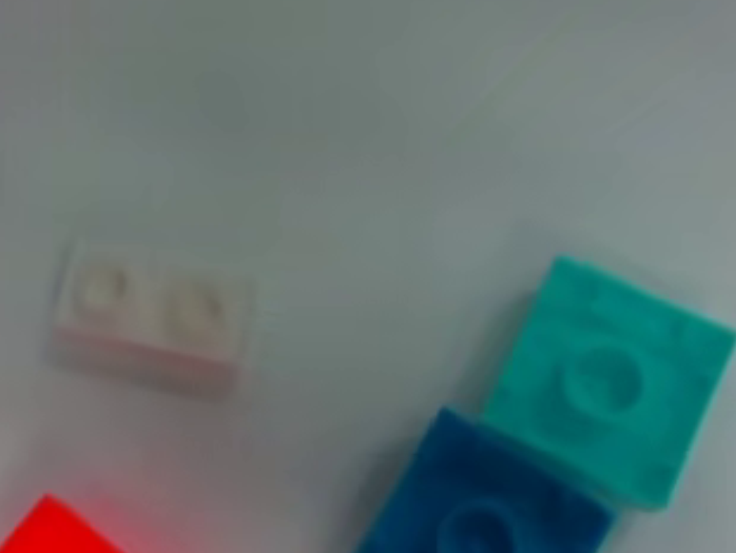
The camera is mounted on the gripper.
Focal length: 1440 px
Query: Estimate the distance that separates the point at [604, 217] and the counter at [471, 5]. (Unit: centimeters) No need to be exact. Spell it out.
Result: five centimetres
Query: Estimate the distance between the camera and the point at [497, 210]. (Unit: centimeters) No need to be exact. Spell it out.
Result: twenty-five centimetres
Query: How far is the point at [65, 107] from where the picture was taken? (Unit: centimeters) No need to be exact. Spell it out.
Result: twenty-six centimetres
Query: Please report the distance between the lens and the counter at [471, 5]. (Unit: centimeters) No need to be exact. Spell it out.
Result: twenty-six centimetres
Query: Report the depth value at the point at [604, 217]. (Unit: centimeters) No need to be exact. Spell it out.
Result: twenty-five centimetres
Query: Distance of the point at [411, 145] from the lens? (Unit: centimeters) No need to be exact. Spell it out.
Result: twenty-six centimetres
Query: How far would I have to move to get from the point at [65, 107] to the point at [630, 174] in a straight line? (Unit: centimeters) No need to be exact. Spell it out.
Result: ten centimetres
